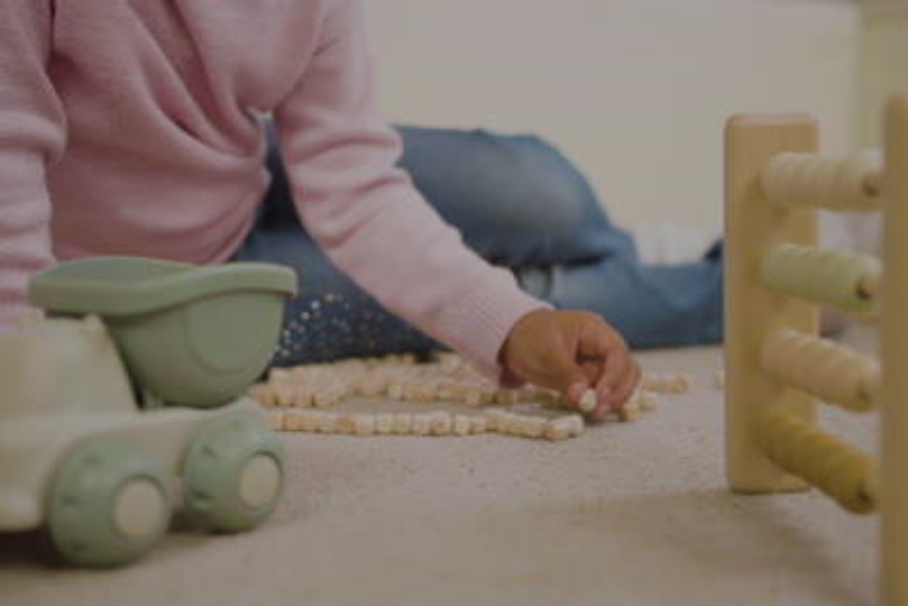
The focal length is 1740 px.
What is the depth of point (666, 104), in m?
2.05
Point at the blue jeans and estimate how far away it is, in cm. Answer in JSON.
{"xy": [501, 230], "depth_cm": 150.1}
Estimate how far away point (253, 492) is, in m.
0.90
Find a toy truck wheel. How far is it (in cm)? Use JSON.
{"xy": [108, 503], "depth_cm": 84.6}
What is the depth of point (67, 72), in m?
1.12
